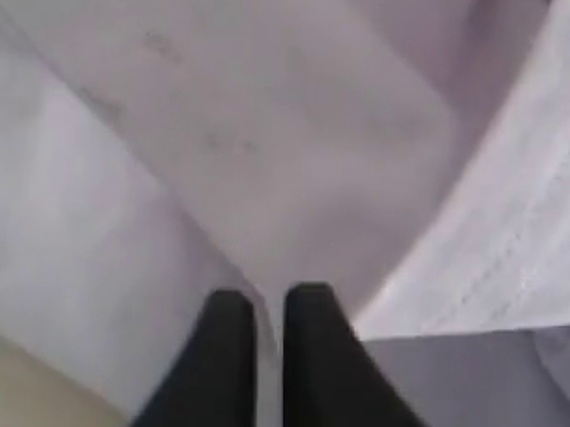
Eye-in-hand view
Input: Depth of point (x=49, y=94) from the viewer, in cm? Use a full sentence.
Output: From where the picture was taken, point (x=49, y=94) is about 21.4 centimeters away.
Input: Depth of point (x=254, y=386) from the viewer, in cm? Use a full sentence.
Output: From where the picture was taken, point (x=254, y=386) is about 9.3 centimeters away.
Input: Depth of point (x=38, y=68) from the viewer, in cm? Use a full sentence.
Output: From where the picture was taken, point (x=38, y=68) is about 21.4 centimeters away.
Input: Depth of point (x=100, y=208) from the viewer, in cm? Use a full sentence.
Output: From where the picture was taken, point (x=100, y=208) is about 21.7 centimeters away.
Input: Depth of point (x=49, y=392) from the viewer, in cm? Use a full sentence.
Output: From where the picture was taken, point (x=49, y=392) is about 22.5 centimeters away.
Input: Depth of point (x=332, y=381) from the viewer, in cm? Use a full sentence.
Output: From where the picture was taken, point (x=332, y=381) is about 9.4 centimeters away.
